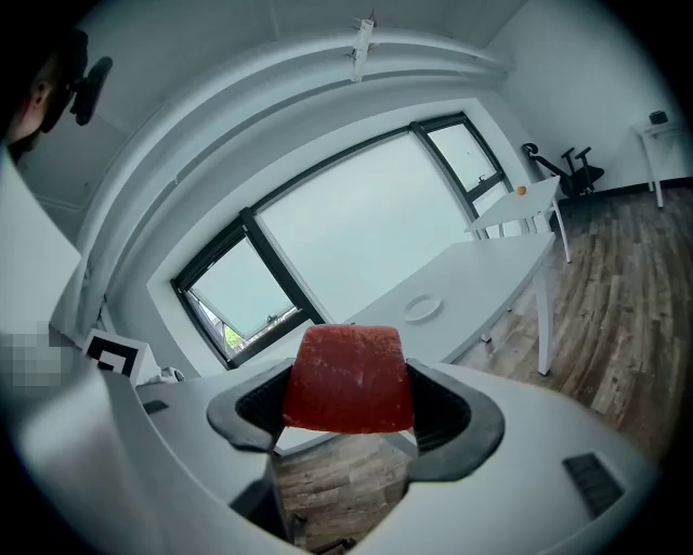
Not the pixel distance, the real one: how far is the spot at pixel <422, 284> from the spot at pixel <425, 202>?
87.3 cm
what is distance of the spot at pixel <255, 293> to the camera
119.7 cm
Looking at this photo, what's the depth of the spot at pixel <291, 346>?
115.9 cm
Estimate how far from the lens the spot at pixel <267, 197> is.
100.4 cm
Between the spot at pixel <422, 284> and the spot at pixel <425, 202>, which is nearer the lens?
The spot at pixel <422, 284>
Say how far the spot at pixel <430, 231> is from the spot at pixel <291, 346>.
141.5 cm
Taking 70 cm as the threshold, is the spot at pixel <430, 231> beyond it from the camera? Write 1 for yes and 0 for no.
1
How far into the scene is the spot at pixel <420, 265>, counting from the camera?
122.3 cm
